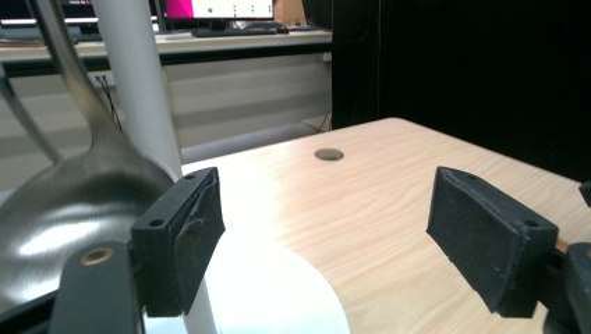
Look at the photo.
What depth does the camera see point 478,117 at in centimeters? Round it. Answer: 116 cm
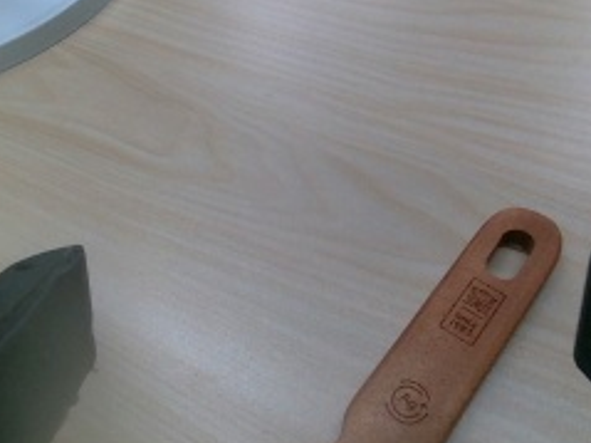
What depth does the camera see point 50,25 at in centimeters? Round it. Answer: 26 cm
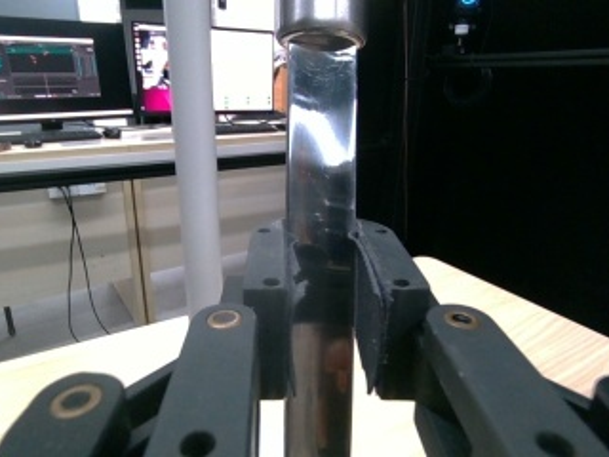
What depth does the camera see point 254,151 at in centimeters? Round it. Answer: 124 cm
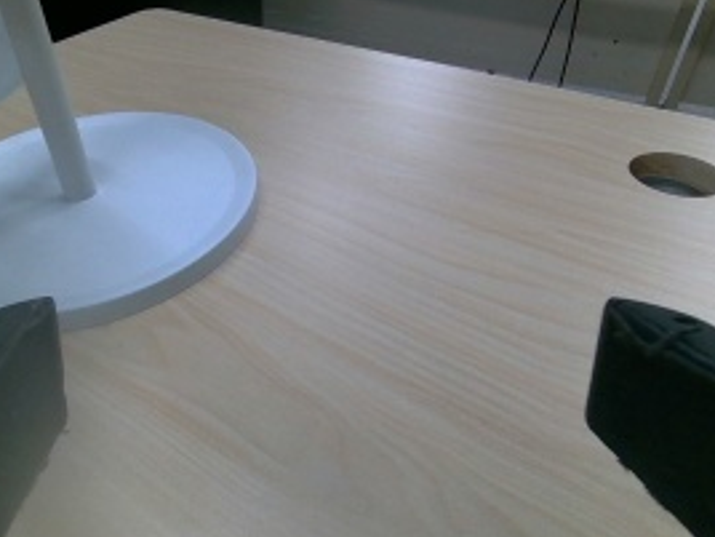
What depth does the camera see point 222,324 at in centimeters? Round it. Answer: 26 cm
